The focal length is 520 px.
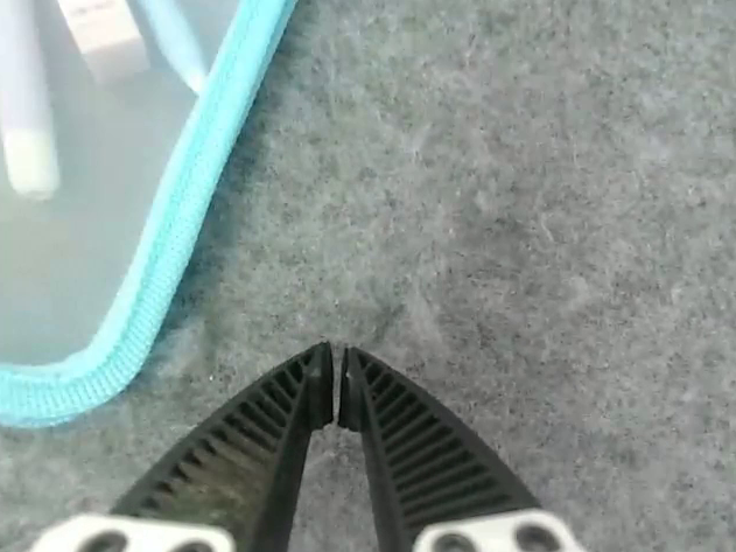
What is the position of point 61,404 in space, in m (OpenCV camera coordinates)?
(-0.067, 0.028, 0.117)

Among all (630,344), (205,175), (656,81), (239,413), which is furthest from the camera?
(656,81)

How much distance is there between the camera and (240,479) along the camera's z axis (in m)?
0.087

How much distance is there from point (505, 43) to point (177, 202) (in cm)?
12.1

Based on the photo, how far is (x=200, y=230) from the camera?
0.491 ft

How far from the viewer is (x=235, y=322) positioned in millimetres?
146

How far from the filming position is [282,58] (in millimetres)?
164

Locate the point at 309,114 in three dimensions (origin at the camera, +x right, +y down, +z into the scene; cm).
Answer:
(-1.8, -4.9, 16.2)

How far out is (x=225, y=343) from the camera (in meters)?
0.144

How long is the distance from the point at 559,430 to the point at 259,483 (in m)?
0.103

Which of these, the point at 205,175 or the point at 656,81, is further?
the point at 656,81

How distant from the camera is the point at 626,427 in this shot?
0.527 ft

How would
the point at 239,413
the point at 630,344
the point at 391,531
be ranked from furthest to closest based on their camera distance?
1. the point at 630,344
2. the point at 239,413
3. the point at 391,531

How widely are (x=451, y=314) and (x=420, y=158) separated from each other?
0.165 feet

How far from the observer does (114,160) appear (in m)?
0.148

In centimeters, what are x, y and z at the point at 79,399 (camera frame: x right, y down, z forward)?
(-6.4, 2.8, 11.9)

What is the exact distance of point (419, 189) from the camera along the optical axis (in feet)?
0.537

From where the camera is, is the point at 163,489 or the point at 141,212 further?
the point at 141,212

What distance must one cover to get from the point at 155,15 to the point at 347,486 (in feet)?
0.482

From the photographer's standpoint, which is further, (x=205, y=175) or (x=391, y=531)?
(x=205, y=175)

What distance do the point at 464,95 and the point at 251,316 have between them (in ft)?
0.326

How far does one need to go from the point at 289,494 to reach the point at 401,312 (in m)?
0.067

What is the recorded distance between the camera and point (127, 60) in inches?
6.08
